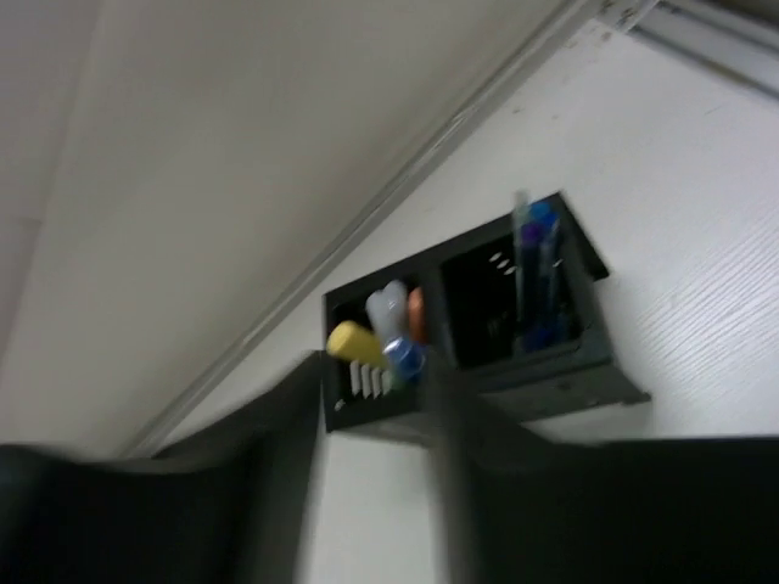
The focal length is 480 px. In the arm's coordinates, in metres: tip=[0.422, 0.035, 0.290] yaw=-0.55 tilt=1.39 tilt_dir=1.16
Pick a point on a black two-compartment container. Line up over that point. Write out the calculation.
Black two-compartment container: at (554, 376)
Going straight down, the gripper lands at: (609, 454)
Error right in the image: about 0.012 m, ignoring height (the point only appears left of the landing spot because of the viewpoint)
Error up in the image: about 0.024 m
Image right, in the arm's axes = (cos(yaw), sin(yaw)) = (cos(-0.55), sin(-0.55)) = (0.853, -0.523)
Image up, in the arm's axes = (-sin(yaw), cos(yaw)) = (0.523, 0.853)
Move = error right * image right + error up * image up = 0.012 * (0.853, -0.523) + 0.024 * (0.523, 0.853) = (0.023, 0.014) m
New position = tip + move = (0.422, 0.035) + (0.023, 0.014) = (0.445, 0.049) m
Length of the move = sqrt(0.023^2 + 0.014^2) = 0.027 m
Already lined up (within 0.02 m)? 0.027 >= 0.02, so no
